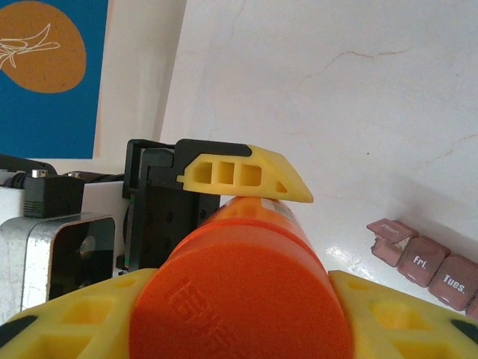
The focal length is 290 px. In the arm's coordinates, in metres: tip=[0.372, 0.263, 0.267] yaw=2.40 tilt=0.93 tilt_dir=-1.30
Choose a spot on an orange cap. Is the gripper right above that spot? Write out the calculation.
Orange cap: pixel (241, 292)
Where the gripper would land: (454, 214)
Offset right in the image ~ 0.022 m, after correcting for the viewing angle (in raw pixels, the point is left of the landing spot)
Offset up in the image ~ 0.010 m, after correcting for the viewing angle (in raw pixels, the point is below the landing spot)
Image right, in the arm's axes = (cos(yaw), sin(yaw)) = (cos(2.40), sin(2.40)) = (-0.737, 0.675)
Image up, in the arm's axes = (-sin(yaw), cos(yaw)) = (-0.675, -0.737)
Move = offset right * image right + offset up * image up = 0.022 * (-0.737, 0.675) + 0.010 * (-0.675, -0.737) = (-0.023, 0.007) m
New position = tip + move = (0.372, 0.263) + (-0.023, 0.007) = (0.349, 0.270) m
Length of the move = sqrt((-0.023)**2 + 0.007**2) = 0.024 m
Lined up (within 0.02 m)? 0.024 >= 0.02, so no
